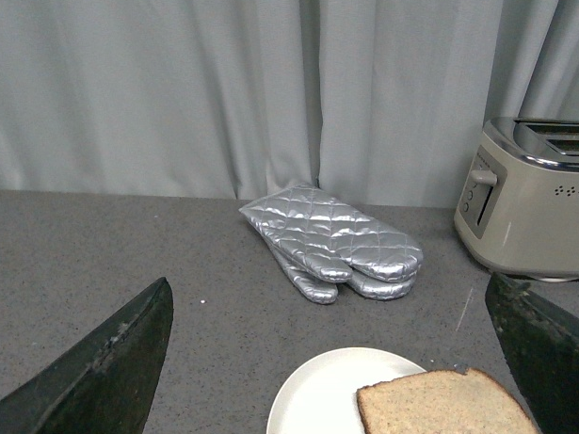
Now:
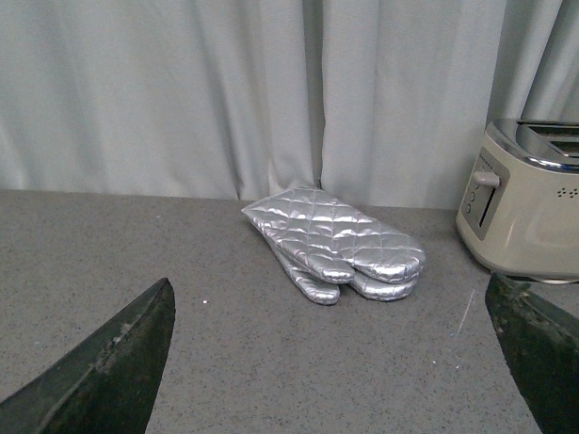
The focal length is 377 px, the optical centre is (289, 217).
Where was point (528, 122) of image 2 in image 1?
[526, 121]
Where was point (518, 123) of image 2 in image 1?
[515, 122]
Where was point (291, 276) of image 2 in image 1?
[289, 275]
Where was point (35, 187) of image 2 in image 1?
[32, 188]
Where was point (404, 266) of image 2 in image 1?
[402, 265]
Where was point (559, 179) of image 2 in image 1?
[556, 177]
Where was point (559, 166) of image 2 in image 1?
[556, 164]
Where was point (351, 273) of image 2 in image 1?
[349, 272]
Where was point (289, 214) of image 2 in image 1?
[287, 213]
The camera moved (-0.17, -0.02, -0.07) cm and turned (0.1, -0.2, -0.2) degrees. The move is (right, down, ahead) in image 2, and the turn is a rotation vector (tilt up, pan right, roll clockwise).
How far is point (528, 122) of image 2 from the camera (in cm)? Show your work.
Same point in image 1: (526, 121)
Lens distortion: small
With the camera's turn undone = (526, 121) rotated by (-0.1, 0.2, 0.2) degrees = (528, 122)
Disparity in x = 528 - 528 = 0 px, too small to triangulate
Estimated depth: about 55.9 cm
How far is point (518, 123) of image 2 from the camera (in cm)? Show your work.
Same point in image 1: (515, 122)
Lens distortion: small
With the camera's turn undone = (515, 122) rotated by (-0.1, 0.2, 0.2) degrees = (517, 123)
Disparity in x = 517 - 518 = -1 px, too small to triangulate
Estimated depth: about 55.5 cm
